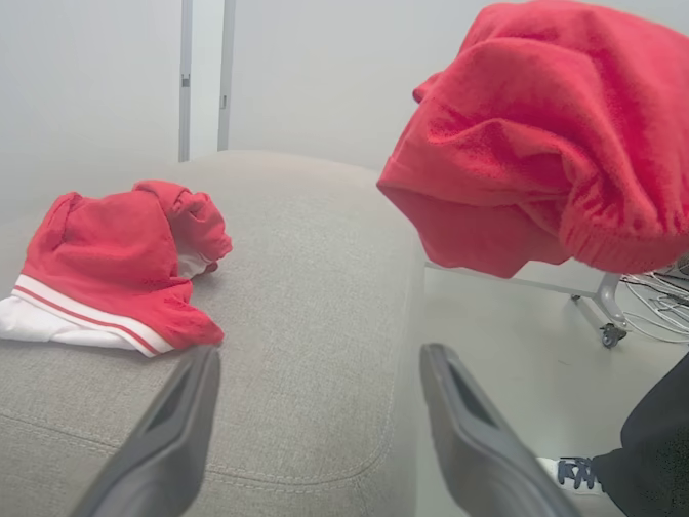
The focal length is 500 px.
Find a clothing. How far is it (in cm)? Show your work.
Location: (580, 146)
Edge pixels: (533, 259), (631, 16)
Apparent size = sqrt((631 - 533)^2 + (259 - 16)^2) = 262 px
Physical size: about 9.1 cm
Distance = focal length * physical size / apparent size = 500 * 9.1 / 262 = 17.4 cm
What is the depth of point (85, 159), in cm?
111.7
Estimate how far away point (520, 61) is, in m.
0.168
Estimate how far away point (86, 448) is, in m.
0.326
